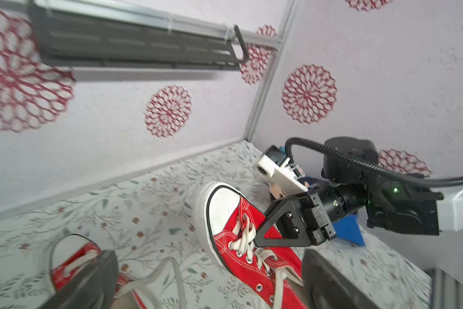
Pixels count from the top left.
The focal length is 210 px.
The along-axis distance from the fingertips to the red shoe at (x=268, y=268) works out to 95 millimeters.
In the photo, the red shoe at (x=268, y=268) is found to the right of the gripper.
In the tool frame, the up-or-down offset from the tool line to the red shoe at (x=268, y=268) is 151 millimeters down.
